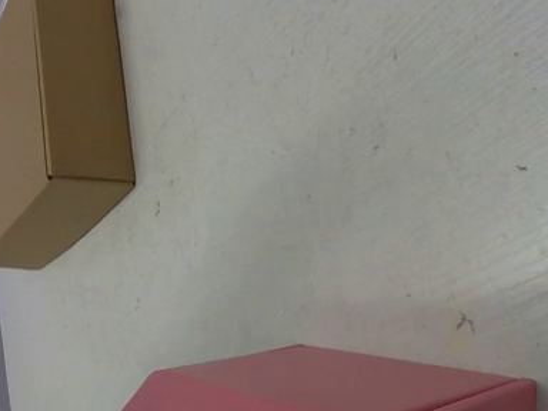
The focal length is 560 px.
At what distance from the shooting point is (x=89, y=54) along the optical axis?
0.446 meters

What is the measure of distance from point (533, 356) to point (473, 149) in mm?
77

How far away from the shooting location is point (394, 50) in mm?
235

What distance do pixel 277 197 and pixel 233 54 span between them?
9.4cm

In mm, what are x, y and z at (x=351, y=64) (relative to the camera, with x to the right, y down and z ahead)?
(35, -63, 255)

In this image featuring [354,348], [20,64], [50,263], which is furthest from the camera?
[50,263]

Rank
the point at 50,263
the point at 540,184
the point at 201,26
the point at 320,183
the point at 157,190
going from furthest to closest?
the point at 50,263
the point at 157,190
the point at 201,26
the point at 320,183
the point at 540,184

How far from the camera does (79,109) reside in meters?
0.426

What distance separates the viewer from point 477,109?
0.201 metres

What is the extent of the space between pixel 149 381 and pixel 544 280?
151 mm

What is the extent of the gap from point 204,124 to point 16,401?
0.541 meters

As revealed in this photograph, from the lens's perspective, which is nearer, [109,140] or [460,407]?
[460,407]

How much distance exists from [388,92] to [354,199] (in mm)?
48

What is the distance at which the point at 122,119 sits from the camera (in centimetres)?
44.4

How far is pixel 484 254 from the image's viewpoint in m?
0.195

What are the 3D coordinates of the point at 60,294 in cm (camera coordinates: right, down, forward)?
(-21.1, 9.0, 58.0)

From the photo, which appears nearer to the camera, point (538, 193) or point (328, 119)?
point (538, 193)

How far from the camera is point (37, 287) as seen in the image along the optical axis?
0.644 metres

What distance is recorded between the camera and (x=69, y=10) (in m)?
0.449

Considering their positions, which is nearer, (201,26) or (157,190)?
(201,26)

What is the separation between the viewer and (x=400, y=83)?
0.760ft

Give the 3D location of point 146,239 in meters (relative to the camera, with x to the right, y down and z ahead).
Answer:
(-0.092, 0.025, 0.421)

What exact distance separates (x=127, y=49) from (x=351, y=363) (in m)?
0.329
